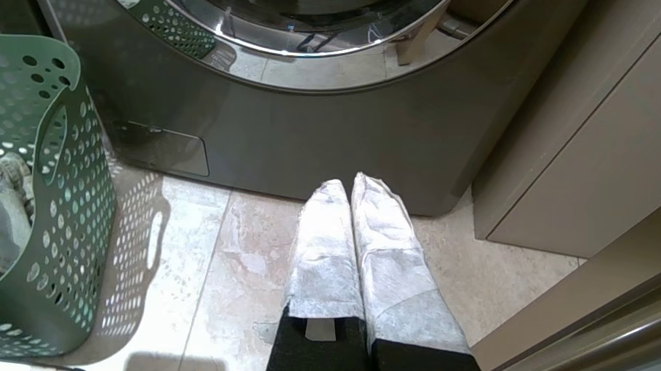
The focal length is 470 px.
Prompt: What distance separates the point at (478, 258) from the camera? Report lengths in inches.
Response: Its depth is about 34.1 inches.

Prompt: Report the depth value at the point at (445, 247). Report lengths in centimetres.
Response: Depth: 87.0 centimetres.

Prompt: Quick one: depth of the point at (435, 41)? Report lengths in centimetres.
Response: Around 56.4 centimetres.

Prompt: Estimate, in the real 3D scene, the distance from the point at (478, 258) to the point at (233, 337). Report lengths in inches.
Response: approx 18.0 inches

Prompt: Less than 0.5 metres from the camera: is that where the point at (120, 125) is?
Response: nope

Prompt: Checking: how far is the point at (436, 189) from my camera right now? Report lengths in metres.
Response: The point at (436, 189) sits about 0.809 metres away.

